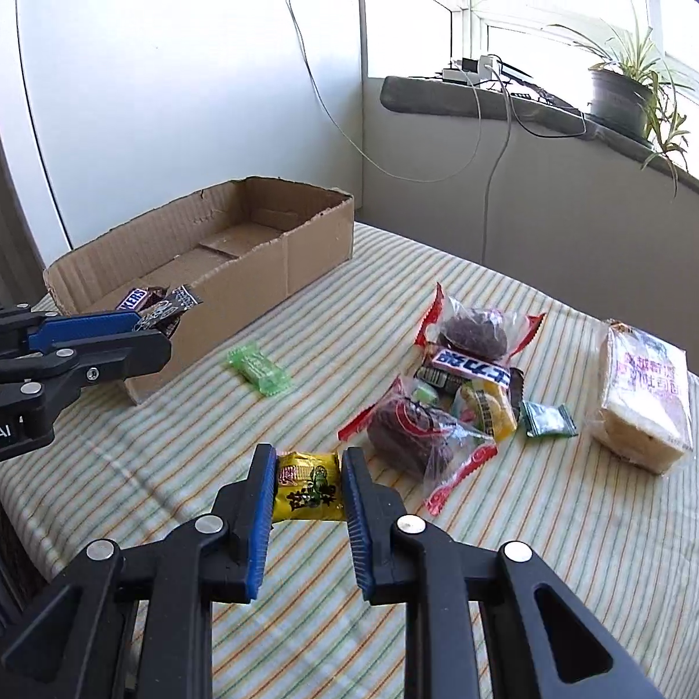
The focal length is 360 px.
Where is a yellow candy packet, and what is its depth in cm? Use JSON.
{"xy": [308, 486], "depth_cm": 11.3}
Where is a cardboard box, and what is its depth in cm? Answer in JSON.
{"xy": [302, 256], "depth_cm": 28.0}
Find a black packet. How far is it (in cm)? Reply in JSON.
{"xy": [174, 308], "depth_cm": 15.0}
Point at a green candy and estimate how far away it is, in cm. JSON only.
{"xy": [259, 369], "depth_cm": 23.5}
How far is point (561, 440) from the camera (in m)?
0.185
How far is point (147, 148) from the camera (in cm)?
35.9
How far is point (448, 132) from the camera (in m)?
0.524
